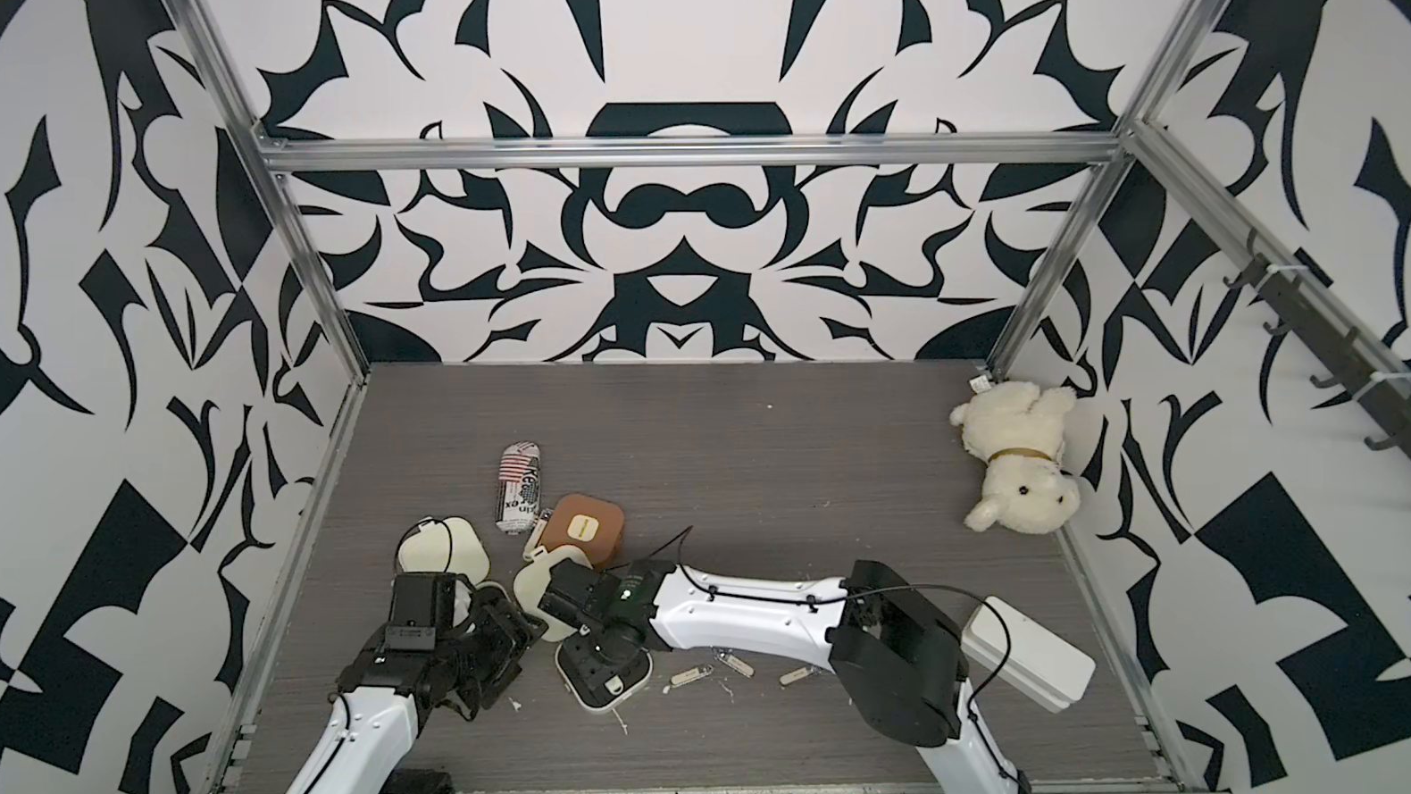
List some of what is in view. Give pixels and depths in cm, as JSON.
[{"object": "brown nail kit case", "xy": [595, 523], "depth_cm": 99.8}, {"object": "small cream clipper", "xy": [735, 663], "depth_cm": 88.0}, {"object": "small cream clipper", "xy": [685, 677], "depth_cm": 87.7}, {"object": "white teddy bear plush", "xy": [1016, 430], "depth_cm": 103.0}, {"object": "crushed flag print can", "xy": [519, 488], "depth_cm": 101.7}]
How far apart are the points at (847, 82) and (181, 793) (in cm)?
122.4
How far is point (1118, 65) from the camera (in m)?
0.880
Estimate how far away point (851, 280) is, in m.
1.145
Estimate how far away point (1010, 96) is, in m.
0.909
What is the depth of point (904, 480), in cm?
106.5
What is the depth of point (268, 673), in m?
0.900
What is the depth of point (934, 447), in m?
1.108
